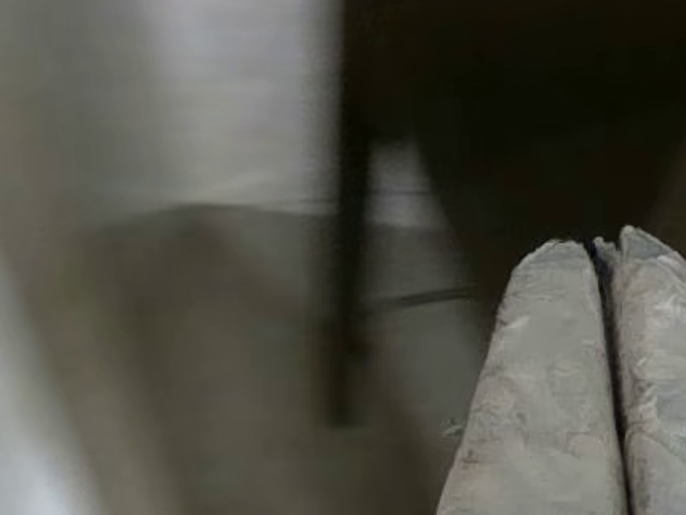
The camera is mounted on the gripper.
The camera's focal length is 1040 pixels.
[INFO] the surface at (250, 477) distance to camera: 0.987 metres.
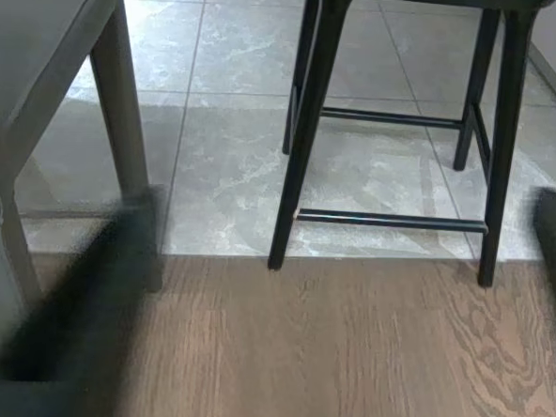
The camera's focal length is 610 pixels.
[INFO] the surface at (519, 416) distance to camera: 0.892 metres.
